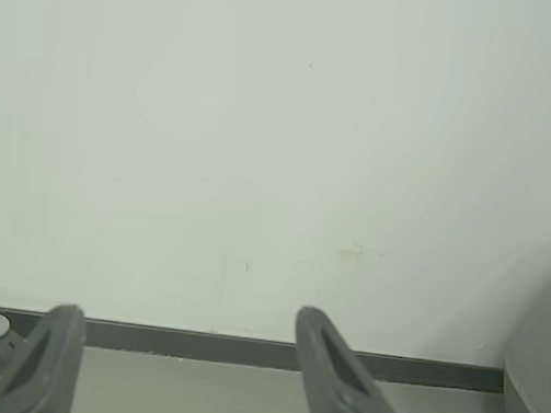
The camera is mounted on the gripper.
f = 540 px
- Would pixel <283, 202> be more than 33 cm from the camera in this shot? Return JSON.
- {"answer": true}
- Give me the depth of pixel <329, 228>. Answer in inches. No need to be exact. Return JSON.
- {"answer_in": 27}
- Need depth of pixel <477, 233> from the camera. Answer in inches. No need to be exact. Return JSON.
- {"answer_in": 28}
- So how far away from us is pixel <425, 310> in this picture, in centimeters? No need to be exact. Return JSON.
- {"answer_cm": 77}
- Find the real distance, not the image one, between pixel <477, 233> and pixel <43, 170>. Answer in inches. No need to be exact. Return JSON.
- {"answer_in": 21}
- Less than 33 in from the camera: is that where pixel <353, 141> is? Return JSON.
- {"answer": true}
